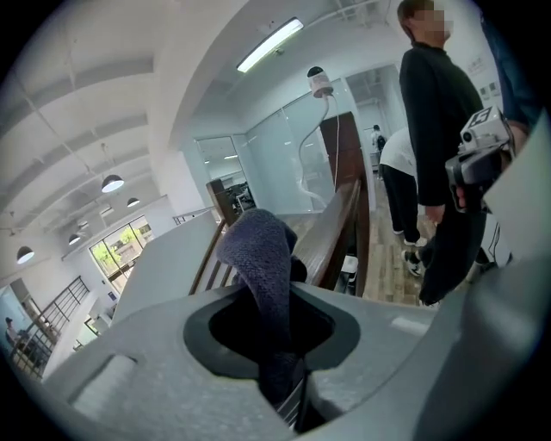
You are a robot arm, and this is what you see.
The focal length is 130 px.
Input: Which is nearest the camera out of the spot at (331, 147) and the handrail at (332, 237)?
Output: The nearer one is the handrail at (332, 237).
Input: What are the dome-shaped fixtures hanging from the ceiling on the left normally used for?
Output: Lighting the room
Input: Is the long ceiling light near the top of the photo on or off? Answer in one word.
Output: On
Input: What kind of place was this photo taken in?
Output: It is a bright indoor space with white walls, an arched ceiling and an upper level with railings.
